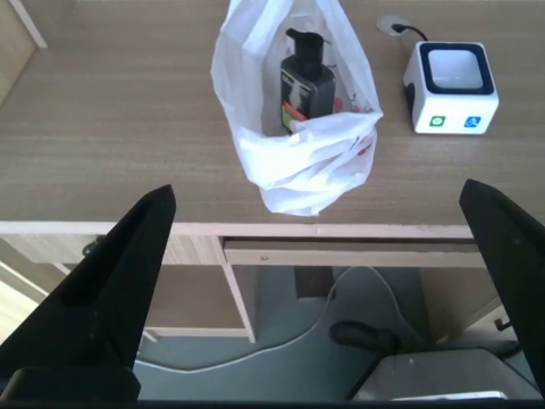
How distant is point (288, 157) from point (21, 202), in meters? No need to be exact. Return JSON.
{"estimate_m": 0.33}
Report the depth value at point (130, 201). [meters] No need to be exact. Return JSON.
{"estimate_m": 0.45}
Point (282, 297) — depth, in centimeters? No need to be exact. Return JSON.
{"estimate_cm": 111}
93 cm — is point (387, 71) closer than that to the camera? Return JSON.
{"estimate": true}
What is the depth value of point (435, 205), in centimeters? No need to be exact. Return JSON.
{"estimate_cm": 44}
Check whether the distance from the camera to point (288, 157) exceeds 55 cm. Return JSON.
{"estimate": false}
